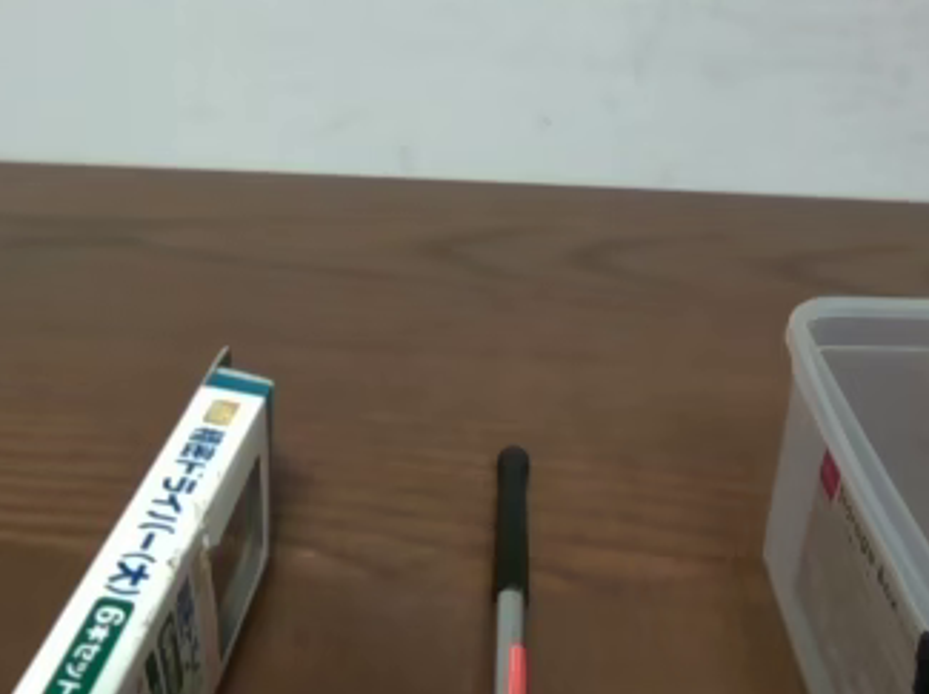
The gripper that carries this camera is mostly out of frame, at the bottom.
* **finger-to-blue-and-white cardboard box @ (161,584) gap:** 14.7 cm
